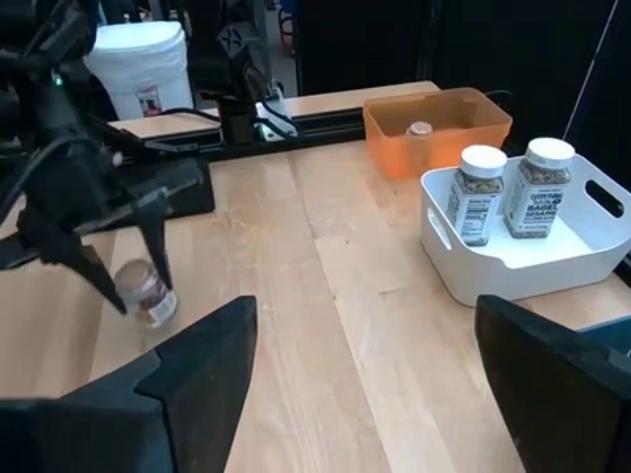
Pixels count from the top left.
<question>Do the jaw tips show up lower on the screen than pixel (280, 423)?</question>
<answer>No</answer>
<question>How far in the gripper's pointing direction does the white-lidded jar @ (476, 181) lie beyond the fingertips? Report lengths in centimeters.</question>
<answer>Approximately 32.6 centimeters</answer>
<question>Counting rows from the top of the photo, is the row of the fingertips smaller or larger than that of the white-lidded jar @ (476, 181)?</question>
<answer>Larger</answer>
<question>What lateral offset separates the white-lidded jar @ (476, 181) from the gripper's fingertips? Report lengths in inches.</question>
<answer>Right 5.5 inches</answer>
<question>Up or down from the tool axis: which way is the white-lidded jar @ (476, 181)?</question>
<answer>Down</answer>
